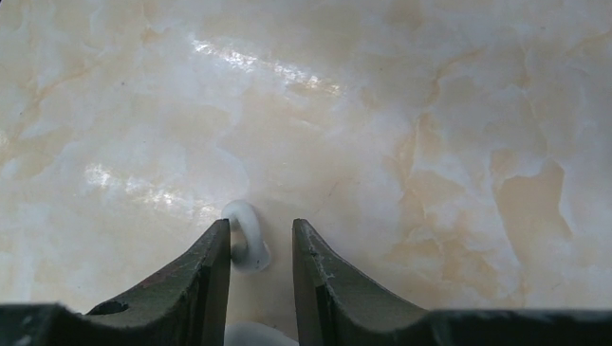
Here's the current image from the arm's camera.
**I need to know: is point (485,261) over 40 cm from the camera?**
No.

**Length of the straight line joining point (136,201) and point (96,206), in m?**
0.016 m.

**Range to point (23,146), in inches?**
6.3 in.

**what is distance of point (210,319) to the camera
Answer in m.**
0.091 m.

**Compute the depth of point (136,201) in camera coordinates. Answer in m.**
0.160 m.

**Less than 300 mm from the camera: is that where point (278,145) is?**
Yes.

